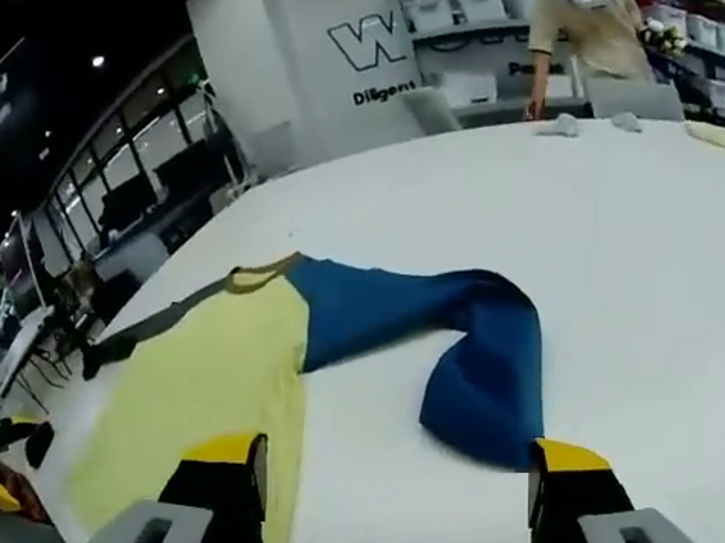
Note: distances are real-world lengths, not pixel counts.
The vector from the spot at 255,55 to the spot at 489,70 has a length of 1.82 m.
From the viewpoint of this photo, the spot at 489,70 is 2.05 m away.
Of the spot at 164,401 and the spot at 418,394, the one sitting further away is the spot at 164,401.
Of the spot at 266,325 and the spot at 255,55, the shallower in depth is the spot at 266,325.
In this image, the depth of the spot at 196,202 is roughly 2.21 m.
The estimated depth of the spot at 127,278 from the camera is 2.11 m.
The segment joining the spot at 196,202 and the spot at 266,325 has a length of 2.29 m.
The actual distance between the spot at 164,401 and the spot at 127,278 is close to 2.48 m.
